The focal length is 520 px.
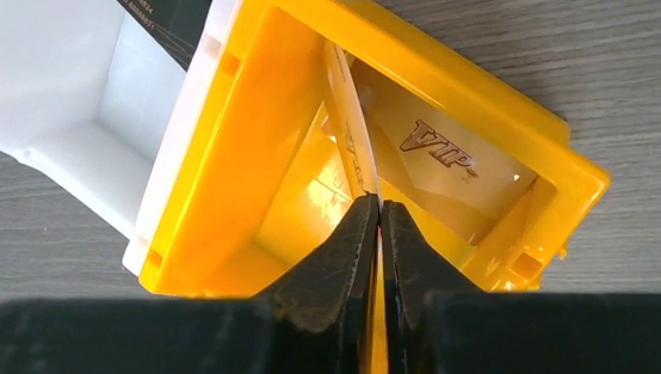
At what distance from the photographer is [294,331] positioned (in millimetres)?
42

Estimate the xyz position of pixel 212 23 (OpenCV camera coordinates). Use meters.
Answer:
(-0.038, -0.053, 0.169)

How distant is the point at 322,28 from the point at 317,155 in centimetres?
10.8

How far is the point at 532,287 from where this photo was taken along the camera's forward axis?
15.0cm

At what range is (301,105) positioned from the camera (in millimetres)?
225

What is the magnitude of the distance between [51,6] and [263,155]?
12.5cm

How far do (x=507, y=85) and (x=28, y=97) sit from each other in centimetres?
23.2

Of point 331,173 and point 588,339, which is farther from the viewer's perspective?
point 331,173

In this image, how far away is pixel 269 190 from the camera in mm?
260

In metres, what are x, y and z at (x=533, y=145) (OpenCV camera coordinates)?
(0.056, -0.011, 0.135)

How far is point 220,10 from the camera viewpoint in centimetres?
16.6

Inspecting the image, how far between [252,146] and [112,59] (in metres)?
0.13

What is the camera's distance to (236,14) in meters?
0.16

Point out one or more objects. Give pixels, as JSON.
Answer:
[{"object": "thin card", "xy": [347, 112]}]

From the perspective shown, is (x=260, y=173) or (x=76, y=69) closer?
(x=260, y=173)

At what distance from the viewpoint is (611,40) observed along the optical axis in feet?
0.60

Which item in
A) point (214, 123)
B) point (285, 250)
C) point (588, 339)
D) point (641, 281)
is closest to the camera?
point (588, 339)

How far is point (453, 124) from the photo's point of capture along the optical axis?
8.13 inches
